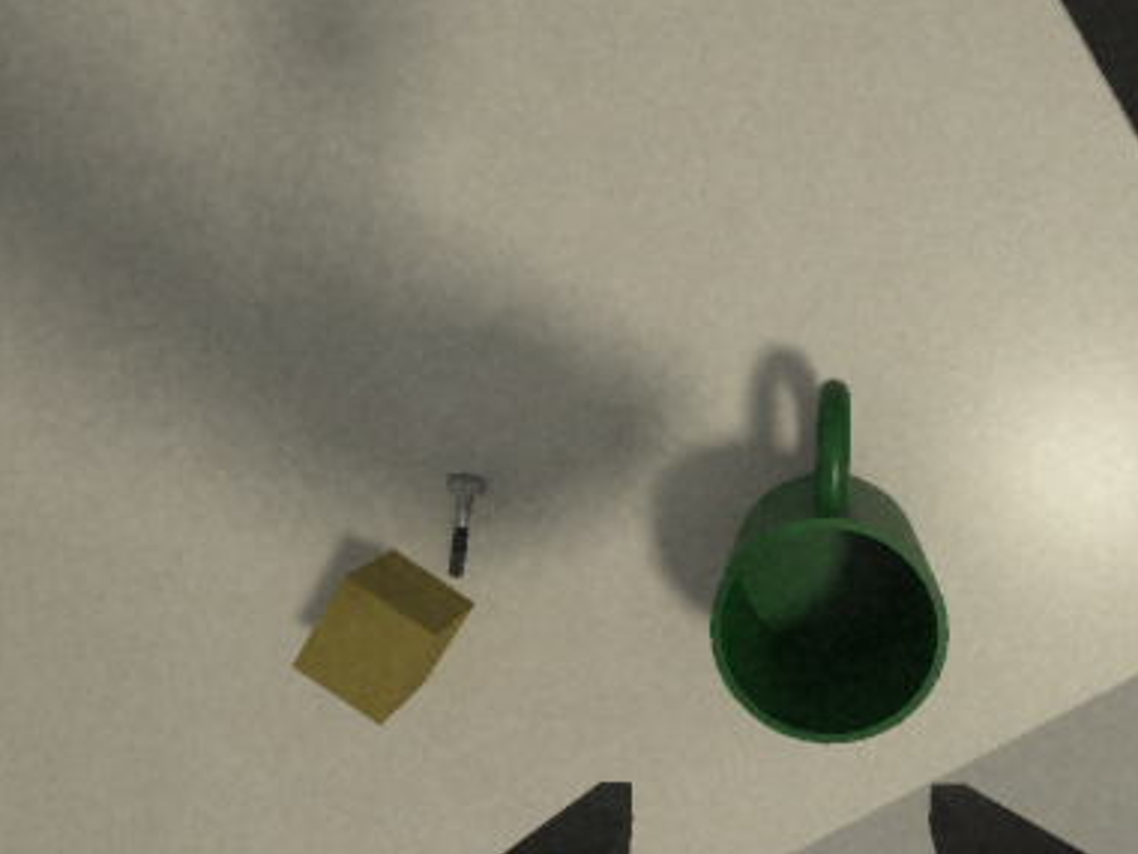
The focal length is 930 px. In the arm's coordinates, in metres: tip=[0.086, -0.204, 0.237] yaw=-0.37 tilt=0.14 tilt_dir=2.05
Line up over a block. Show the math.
Block: at (381, 633)
Where the gripper would land: (802, 532)
Offset right in the picture: about -0.146 m
Offset up in the picture: about -0.032 m
Picture right, in the arm's axes = (cos(yaw), sin(yaw)) = (cos(-0.37), sin(-0.37)) = (0.932, -0.362)
Picture up, in the arm's axes = (-sin(yaw), cos(yaw)) = (0.362, 0.932)
Move = offset right * picture right + offset up * picture up = -0.146 * (0.932, -0.362) + (-0.032) * (0.362, 0.932) = (-0.148, 0.023) m
Target = tip + move = (0.086, -0.204) + (-0.148, 0.023) = (-0.062, -0.181) m
Distance to move = sqrt((-0.148)^2 + 0.023^2) = 0.150 m
Already lined up (within 0.02 m)? 0.150 >= 0.02, so no
